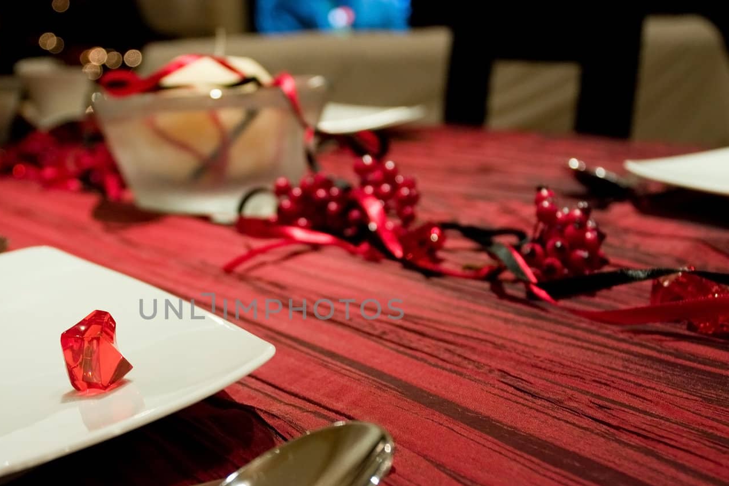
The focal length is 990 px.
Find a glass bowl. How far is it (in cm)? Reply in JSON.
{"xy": [208, 144], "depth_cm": 50.7}
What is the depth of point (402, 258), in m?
0.449
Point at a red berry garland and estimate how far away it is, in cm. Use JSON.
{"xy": [347, 207], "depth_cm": 47.6}
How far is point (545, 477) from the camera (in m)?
0.292
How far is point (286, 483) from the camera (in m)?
0.277
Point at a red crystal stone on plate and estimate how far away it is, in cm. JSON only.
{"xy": [94, 354], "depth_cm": 30.2}
